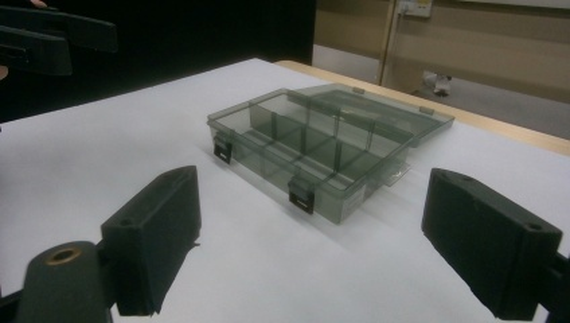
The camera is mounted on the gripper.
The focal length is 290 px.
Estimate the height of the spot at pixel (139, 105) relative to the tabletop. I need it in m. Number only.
0.000
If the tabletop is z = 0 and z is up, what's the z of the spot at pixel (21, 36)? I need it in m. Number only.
0.154
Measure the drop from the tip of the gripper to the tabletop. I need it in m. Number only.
0.124
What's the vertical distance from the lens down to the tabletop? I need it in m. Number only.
0.194
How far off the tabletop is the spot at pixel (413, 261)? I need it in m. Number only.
0.000
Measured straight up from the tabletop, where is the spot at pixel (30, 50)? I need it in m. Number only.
0.146
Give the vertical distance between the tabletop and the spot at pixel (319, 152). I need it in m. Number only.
0.017
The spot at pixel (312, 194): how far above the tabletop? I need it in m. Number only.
0.028
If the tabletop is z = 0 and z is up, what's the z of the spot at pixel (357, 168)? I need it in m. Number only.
0.021
